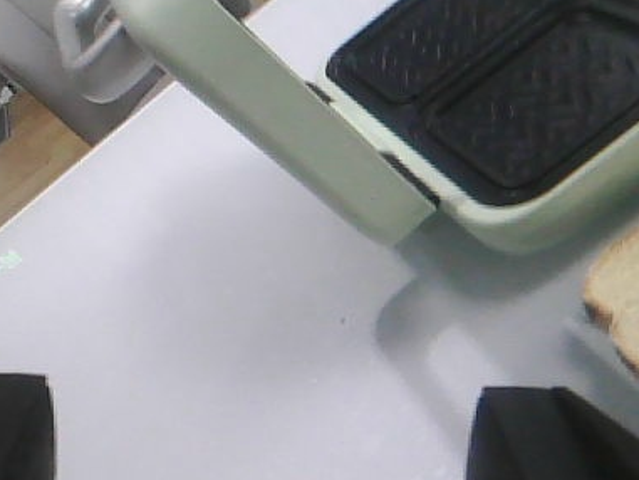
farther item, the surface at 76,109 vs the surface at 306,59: The surface at 76,109.
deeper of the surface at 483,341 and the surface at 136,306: The surface at 136,306.
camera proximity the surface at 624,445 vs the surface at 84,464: The surface at 624,445.
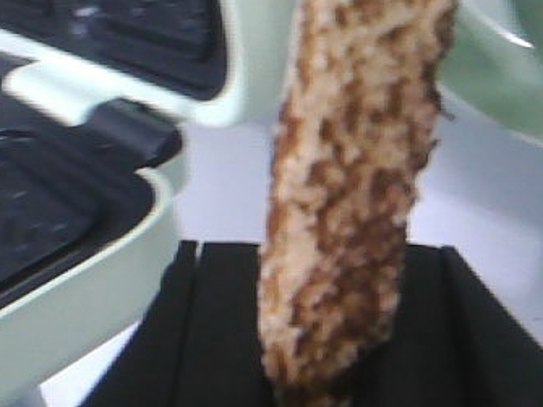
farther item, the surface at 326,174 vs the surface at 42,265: The surface at 42,265.
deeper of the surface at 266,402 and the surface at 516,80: The surface at 516,80.
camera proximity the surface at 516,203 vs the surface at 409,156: The surface at 409,156.
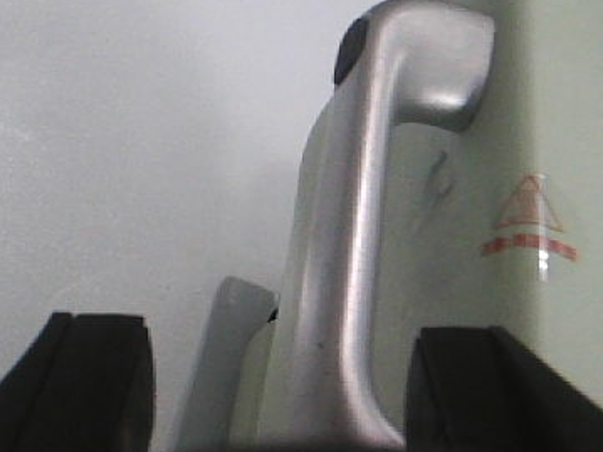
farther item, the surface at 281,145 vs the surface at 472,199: The surface at 281,145.
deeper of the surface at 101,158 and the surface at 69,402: The surface at 101,158.
